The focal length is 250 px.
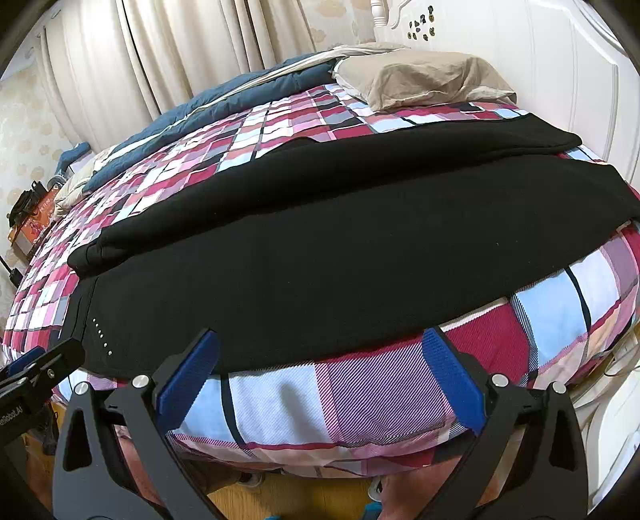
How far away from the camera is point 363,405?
4.46 inches

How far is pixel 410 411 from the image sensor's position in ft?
0.346

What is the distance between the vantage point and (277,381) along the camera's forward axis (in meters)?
0.130

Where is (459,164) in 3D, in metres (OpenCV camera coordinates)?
(0.141, -0.095, 0.209)

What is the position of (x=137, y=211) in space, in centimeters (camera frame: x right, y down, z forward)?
(-34.2, -8.7, 36.0)

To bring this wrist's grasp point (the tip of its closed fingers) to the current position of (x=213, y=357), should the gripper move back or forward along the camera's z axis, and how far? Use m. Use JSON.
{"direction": "back", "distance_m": 0.032}

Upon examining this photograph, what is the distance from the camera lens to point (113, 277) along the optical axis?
8.63 inches

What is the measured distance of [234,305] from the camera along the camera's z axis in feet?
0.542

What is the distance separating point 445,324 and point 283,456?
0.429 ft

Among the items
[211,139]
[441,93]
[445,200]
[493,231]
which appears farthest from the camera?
[211,139]

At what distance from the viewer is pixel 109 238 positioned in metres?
0.235

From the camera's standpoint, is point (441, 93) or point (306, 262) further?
point (441, 93)

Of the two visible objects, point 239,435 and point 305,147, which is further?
point 305,147

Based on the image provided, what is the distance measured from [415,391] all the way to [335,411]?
0.145ft

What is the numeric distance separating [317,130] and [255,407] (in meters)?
0.422

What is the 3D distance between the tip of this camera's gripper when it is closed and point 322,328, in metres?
0.013

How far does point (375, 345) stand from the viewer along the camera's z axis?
131 millimetres

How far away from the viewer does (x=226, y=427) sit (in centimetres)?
12.3

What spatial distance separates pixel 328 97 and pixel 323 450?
0.736m

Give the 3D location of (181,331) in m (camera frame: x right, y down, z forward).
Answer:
(-0.104, 0.055, 0.158)

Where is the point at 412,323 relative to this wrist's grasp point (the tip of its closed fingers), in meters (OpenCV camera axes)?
(0.051, 0.000, 0.000)

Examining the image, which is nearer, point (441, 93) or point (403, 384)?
point (403, 384)

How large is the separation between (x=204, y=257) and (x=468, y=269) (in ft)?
0.693

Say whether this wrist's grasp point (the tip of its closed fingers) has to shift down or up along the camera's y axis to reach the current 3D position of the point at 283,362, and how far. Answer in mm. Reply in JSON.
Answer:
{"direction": "down", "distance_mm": 25}

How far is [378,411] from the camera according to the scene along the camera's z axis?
0.110 m

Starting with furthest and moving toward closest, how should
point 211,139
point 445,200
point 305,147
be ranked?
point 211,139
point 305,147
point 445,200

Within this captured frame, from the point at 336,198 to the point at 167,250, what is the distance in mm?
185
